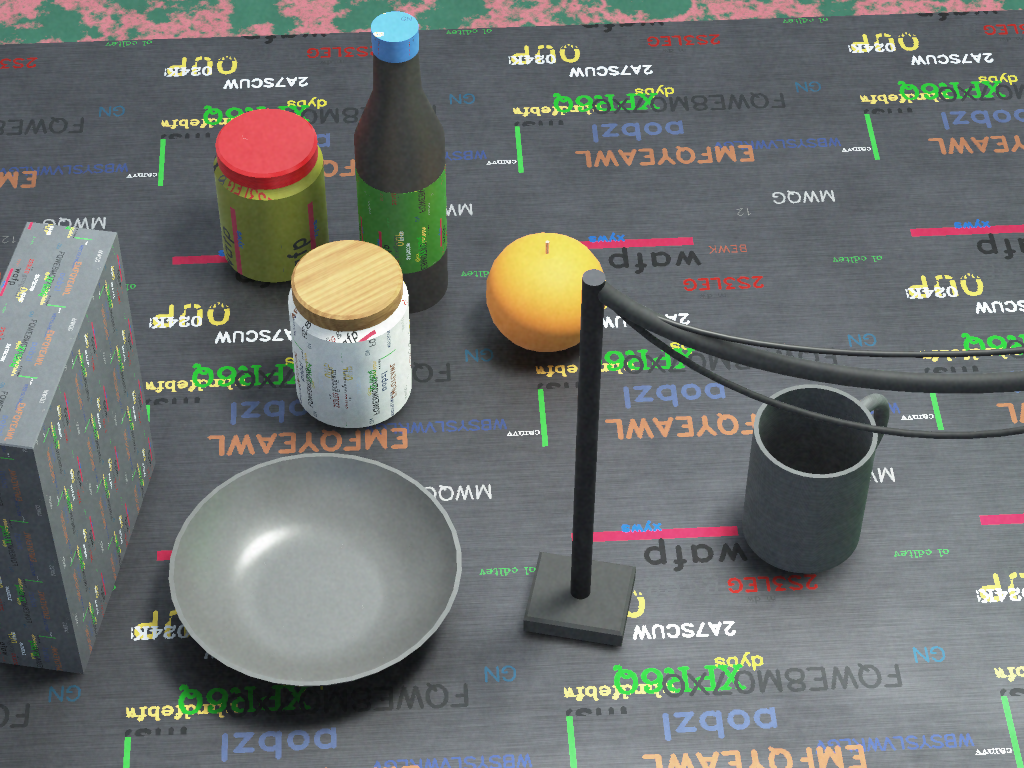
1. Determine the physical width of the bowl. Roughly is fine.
0.2 m.
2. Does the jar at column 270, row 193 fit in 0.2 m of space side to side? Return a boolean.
True
